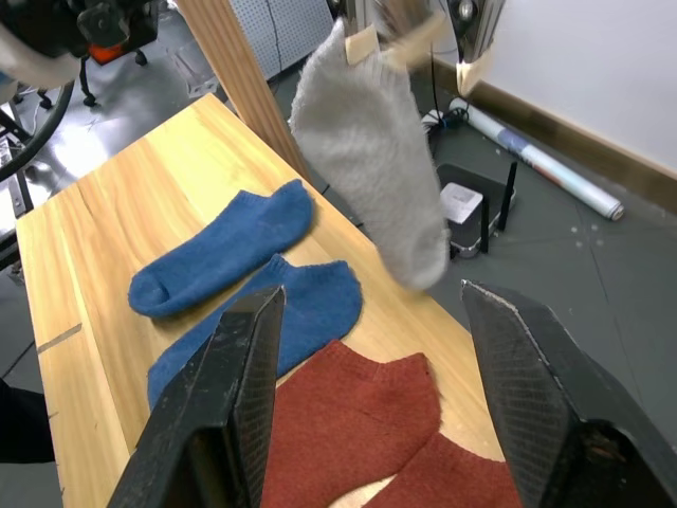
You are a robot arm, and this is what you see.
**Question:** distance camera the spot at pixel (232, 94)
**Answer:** 453 millimetres

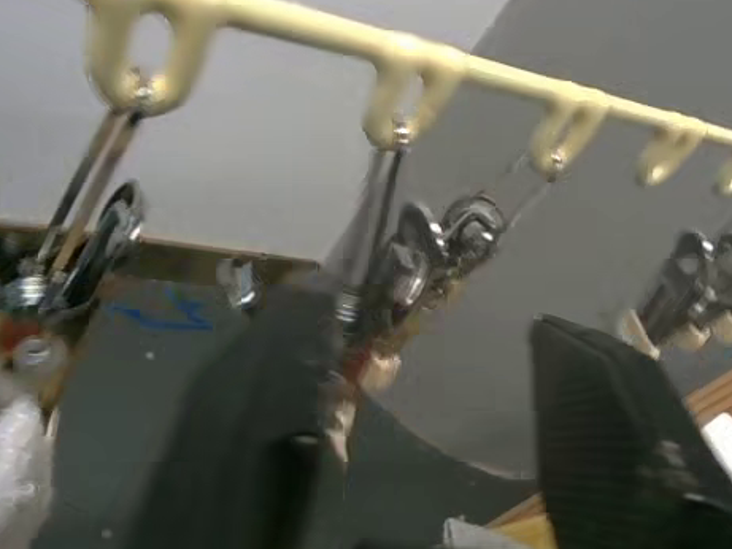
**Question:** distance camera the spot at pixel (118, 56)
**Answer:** 103 millimetres

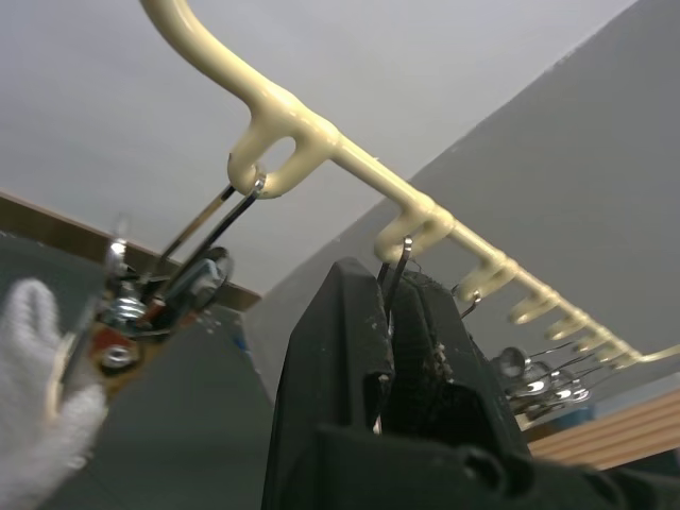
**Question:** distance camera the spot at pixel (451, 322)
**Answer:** 75 millimetres

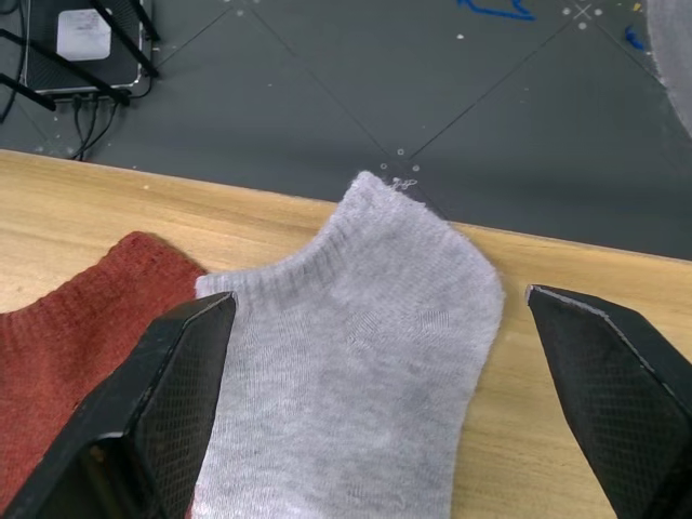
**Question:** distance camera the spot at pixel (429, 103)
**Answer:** 811 millimetres

